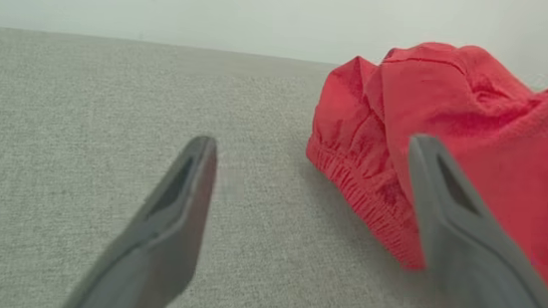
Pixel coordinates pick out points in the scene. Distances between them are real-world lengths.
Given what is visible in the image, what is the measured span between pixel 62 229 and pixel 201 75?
18.7 centimetres

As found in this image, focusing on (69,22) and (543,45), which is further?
(543,45)

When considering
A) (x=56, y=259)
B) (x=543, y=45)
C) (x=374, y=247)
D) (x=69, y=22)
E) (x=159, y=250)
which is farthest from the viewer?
(x=543, y=45)

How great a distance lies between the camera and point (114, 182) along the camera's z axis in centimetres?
26.9

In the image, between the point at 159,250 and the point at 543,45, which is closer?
the point at 159,250

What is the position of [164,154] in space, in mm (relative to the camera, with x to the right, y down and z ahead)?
(-66, -1, 299)

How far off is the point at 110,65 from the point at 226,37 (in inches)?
9.14

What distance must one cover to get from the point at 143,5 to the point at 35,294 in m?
0.395

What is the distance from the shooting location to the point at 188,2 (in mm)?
546

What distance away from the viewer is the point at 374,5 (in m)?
0.613

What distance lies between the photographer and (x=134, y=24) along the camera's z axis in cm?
54.3

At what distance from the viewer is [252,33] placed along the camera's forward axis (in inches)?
23.12

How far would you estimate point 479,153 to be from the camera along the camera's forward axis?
0.217 m

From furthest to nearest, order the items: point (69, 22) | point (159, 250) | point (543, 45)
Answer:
point (543, 45)
point (69, 22)
point (159, 250)

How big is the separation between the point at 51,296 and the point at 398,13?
552mm

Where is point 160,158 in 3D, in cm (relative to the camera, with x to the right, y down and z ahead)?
(-6.7, 0.2, 29.3)

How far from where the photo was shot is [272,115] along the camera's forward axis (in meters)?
0.364

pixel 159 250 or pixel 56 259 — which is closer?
pixel 159 250

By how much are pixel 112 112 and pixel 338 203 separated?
0.521 feet

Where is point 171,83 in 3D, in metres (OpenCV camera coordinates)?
(-0.076, -0.054, 0.368)

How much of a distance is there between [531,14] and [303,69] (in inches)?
18.13

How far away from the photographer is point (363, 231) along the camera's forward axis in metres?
0.285

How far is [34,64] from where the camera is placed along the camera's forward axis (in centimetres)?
34.9
